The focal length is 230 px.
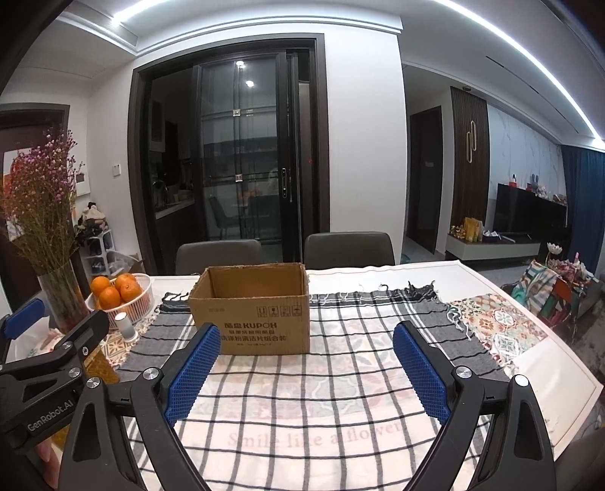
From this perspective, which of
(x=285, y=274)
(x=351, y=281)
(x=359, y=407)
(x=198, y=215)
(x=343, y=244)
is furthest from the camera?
(x=198, y=215)

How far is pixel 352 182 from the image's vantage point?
1.55 meters

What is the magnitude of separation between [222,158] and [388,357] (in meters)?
1.65

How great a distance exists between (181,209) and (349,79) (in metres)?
2.11

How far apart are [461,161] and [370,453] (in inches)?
119.58

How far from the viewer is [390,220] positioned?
5.483ft

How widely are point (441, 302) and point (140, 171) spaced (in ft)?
6.95

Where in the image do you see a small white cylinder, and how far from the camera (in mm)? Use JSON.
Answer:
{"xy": [127, 327], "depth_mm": 454}

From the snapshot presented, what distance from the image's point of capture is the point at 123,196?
1.43m

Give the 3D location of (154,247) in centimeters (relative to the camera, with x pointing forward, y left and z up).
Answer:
(173.7, 132.5, 11.2)

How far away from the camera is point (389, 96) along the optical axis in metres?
1.31

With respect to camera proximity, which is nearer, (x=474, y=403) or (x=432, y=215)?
(x=474, y=403)

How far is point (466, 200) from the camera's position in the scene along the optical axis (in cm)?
238.6

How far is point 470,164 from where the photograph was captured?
2.19m

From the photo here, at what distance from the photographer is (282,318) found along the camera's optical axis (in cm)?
42.2

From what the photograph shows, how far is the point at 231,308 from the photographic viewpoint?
1.339ft

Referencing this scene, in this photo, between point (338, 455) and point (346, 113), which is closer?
point (338, 455)

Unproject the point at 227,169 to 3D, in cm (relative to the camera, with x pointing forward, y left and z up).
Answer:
(156.1, 57.6, 67.4)
